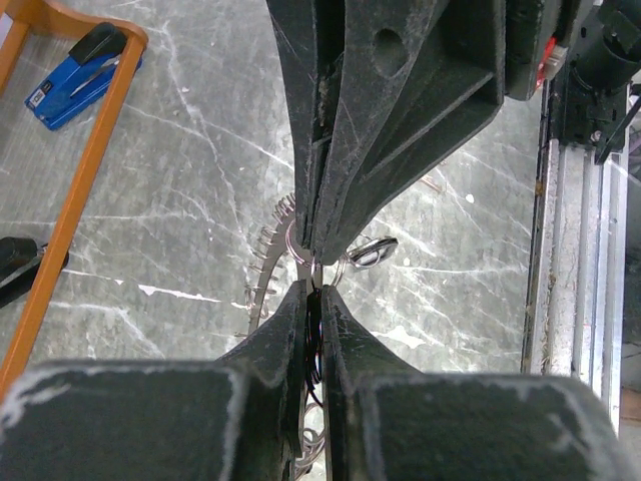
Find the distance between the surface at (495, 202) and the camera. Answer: 45.3 centimetres.
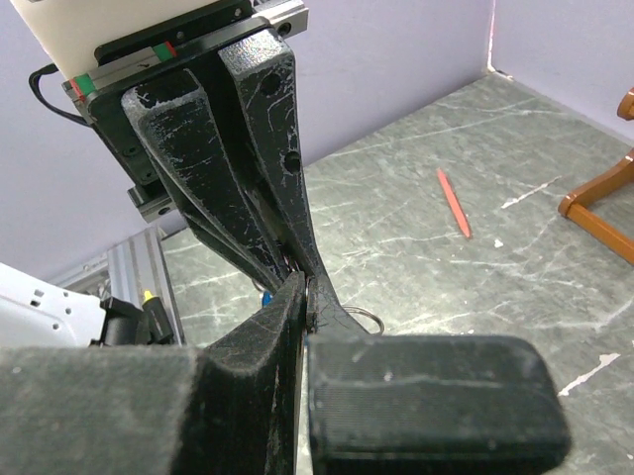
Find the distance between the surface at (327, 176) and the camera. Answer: 68.2 centimetres.
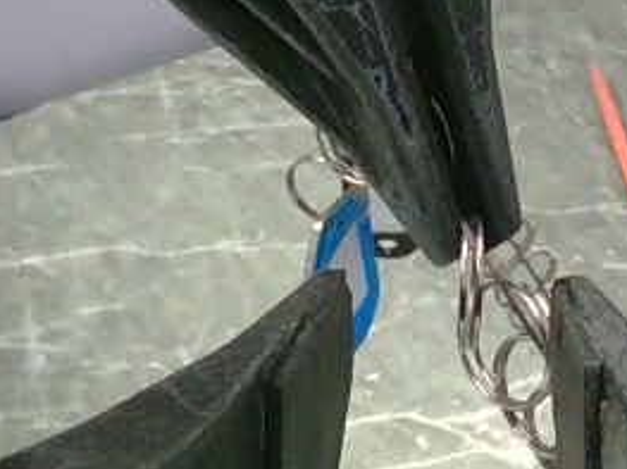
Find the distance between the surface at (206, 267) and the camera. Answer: 59.1 centimetres.
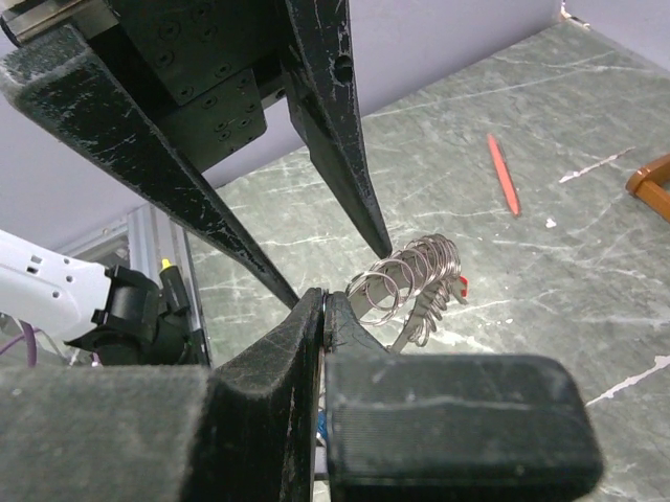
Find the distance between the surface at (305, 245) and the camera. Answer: 55.8 centimetres.
